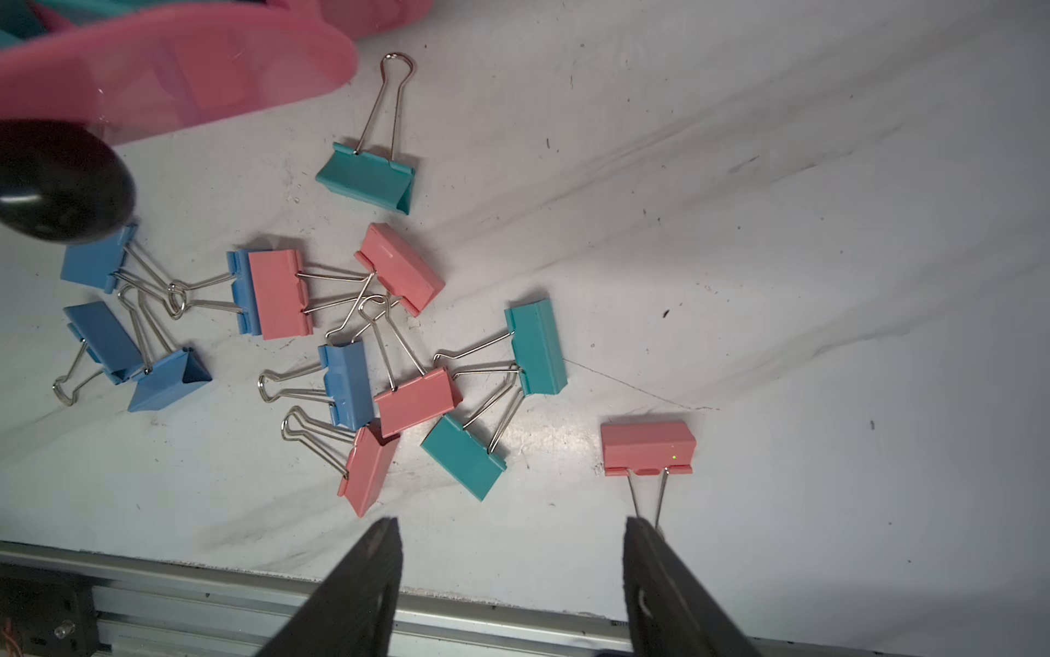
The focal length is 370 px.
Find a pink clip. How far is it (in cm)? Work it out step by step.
Pixel: (388, 256)
Edges: (365, 234), (430, 301)
Size in the image = sqrt((430 - 365)^2 + (301 - 234)^2) = 93 px
Actual size: about 5.1 cm
Distance = focal length * actual size / size in the image = 370 * 5.1 / 93 = 20.3 cm
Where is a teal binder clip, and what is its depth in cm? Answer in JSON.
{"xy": [362, 176], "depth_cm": 20.9}
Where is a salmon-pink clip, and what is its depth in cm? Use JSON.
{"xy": [413, 402], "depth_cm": 22.2}
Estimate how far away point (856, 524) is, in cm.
21.4
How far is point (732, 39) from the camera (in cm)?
19.0
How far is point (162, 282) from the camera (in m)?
0.243
